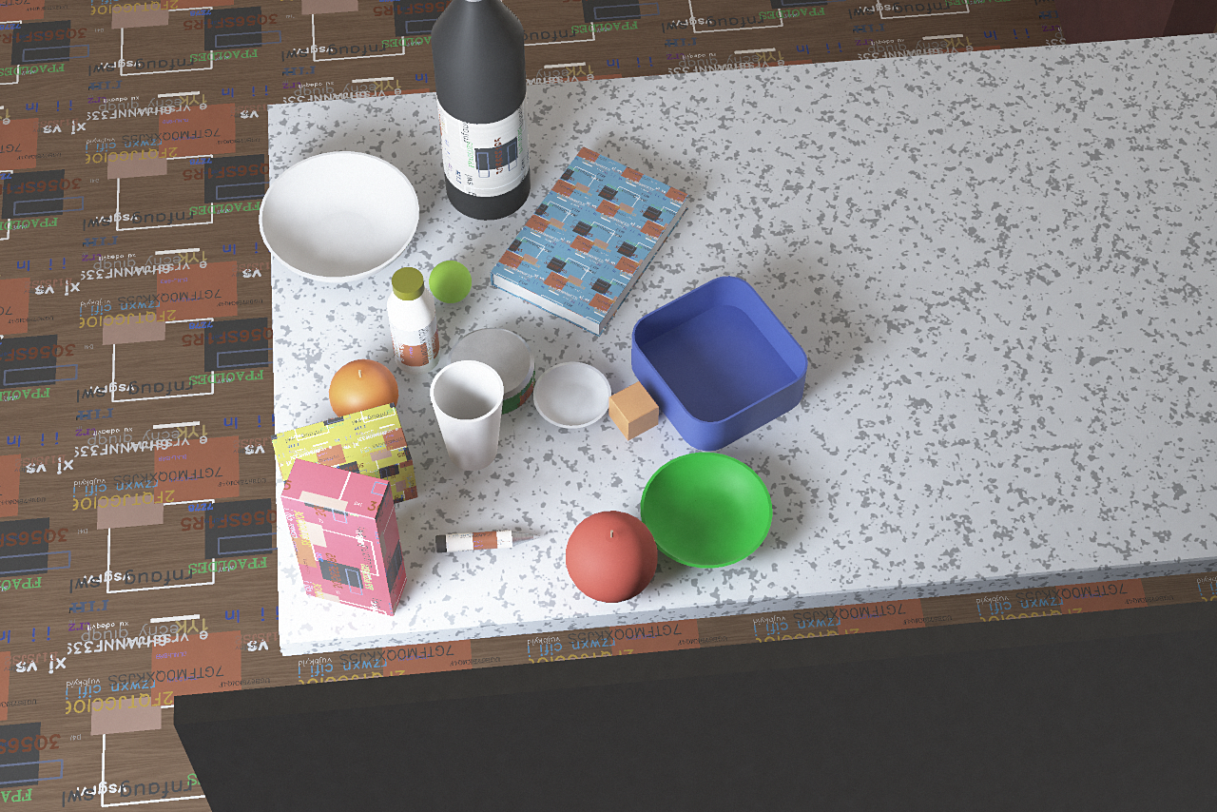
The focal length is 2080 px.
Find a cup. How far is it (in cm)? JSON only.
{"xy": [467, 401], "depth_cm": 196.7}
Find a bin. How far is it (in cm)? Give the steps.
Location: (718, 362)
Endpoints: (672, 301), (765, 423)
Size in pixels = sqrt((765 - 672)**2 + (423 - 301)**2) = 153 px
Real size ~ 15.5 cm
Distance from the camera = focal length * real size / size in pixels = 2080 * 15.5 / 153 = 210.7 cm
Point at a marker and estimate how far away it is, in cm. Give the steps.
Location: (481, 540)
Endpoints: (435, 544), (540, 536)
Size in pixels = sqrt((540 - 435)**2 + (544 - 536)**2) = 105 px
Real size ~ 9.7 cm
Distance from the camera = focal length * real size / size in pixels = 2080 * 9.7 / 105 = 192.2 cm
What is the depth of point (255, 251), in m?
3.079
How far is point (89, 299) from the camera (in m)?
3.032
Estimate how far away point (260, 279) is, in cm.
305.3
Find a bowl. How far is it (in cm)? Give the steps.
Location: (571, 395)
Endpoints: (533, 395), (610, 395)
Size in pixels = 610 - 533 = 77 px
Real size ~ 7.5 cm
Distance from the camera = focal length * real size / size in pixels = 2080 * 7.5 / 77 = 202.6 cm
